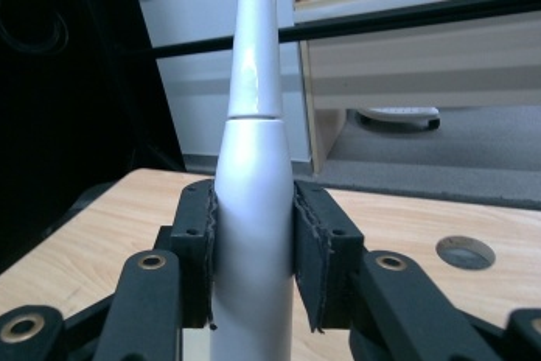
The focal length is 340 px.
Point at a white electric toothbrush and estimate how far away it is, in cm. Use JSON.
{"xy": [252, 288], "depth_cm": 9.1}
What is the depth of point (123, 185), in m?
0.64
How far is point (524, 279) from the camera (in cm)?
30.5
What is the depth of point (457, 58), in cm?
111.8
